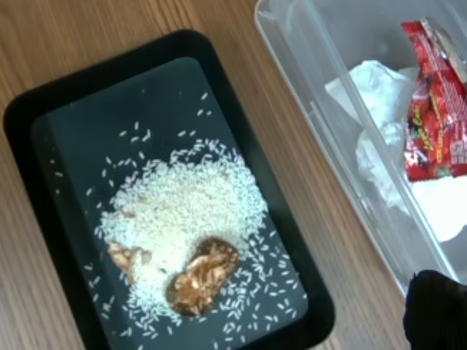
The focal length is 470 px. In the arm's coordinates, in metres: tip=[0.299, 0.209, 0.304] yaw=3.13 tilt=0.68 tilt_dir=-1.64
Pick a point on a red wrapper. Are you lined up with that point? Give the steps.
Red wrapper: pixel (450, 142)
Where the gripper would land, going straight down: (168, 243)
Offset right in the picture ≈ 0.215 m
Offset up in the picture ≈ 0.078 m
Picture right, in the arm's axes = (cos(yaw), sin(yaw)) = (cos(3.13), sin(3.13)) = (-1.000, 0.012)
Picture up, in the arm's axes = (-sin(yaw), cos(yaw)) = (-0.012, -1.000)
Move = offset right × picture right + offset up × picture up = 0.215 × (-1.000, 0.012) + 0.078 × (-0.012, -1.000) = (-0.216, -0.075) m
Target = tip + move = (0.299, 0.209) + (-0.216, -0.075) = (0.083, 0.134) m
Distance to move = √((-0.216)² + (-0.075)²) = 0.229 m
Lined up (within 0.02 m)? 0.229 ≥ 0.02, so no
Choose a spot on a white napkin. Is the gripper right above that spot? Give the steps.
White napkin: pixel (457, 200)
Where the gripper would land, going straight down: (168, 243)
Offset right in the picture ≈ 0.241 m
Offset up in the picture ≈ 0.037 m
Picture right, in the arm's axes = (cos(yaw), sin(yaw)) = (cos(3.13), sin(3.13)) = (-1.000, 0.012)
Picture up, in the arm's axes = (-sin(yaw), cos(yaw)) = (-0.012, -1.000)
Move = offset right × picture right + offset up × picture up = 0.241 × (-1.000, 0.012) + 0.037 × (-0.012, -1.000) = (-0.241, -0.034) m
Target = tip + move = (0.299, 0.209) + (-0.241, -0.034) = (0.058, 0.175) m
Distance to move = √((-0.241)² + (-0.034)²) = 0.243 m
Lined up (within 0.02 m)? 0.243 ≥ 0.02, so no
